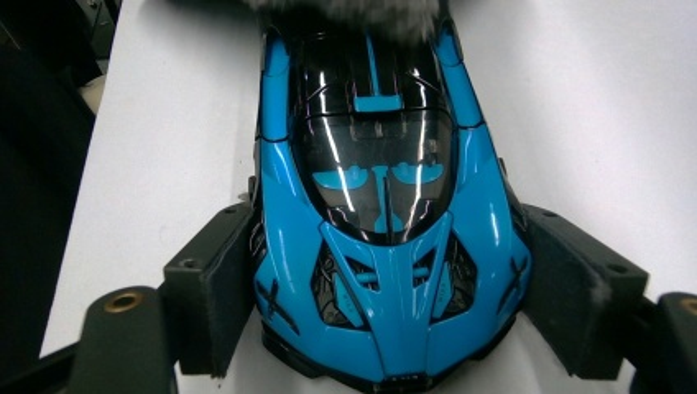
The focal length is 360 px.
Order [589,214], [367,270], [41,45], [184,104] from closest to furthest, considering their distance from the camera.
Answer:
[367,270]
[589,214]
[184,104]
[41,45]

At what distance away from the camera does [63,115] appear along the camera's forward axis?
0.714ft

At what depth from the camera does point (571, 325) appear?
0.219ft

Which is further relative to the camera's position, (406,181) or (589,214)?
(589,214)

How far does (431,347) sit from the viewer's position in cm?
6.6

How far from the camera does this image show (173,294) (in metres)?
0.061

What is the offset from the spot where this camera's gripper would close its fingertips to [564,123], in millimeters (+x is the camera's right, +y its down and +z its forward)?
(68, -33, 14)

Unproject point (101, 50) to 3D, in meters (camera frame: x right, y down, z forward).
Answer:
(-0.711, -0.423, 1.020)

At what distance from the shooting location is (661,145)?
12.2 centimetres

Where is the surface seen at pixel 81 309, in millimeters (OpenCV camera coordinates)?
(-75, 32, 100)

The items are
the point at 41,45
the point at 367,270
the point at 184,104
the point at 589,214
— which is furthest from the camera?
the point at 41,45

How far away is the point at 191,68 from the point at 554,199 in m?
0.140

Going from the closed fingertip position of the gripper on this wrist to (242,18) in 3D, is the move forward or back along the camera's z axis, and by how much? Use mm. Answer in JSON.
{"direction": "forward", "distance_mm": 39}

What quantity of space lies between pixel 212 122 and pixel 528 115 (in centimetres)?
11.4

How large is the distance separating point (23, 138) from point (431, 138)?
0.237 meters

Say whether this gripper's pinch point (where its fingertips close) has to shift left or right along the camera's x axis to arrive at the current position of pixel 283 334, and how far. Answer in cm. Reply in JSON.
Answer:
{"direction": "left", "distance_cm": 2.1}

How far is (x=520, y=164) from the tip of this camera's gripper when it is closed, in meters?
0.052

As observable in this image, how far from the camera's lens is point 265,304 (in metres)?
0.070

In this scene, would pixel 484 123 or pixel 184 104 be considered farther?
pixel 184 104

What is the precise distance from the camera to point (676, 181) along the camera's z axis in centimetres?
11.6

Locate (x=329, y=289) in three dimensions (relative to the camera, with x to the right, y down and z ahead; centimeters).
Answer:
(-0.4, 1.8, 6.9)

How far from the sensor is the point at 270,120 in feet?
0.266

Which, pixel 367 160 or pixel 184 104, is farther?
pixel 184 104

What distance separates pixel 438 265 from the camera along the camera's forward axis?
0.228 ft

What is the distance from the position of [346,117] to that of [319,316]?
0.042 meters

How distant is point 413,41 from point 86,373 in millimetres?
87

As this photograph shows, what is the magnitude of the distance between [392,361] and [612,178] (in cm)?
10.1
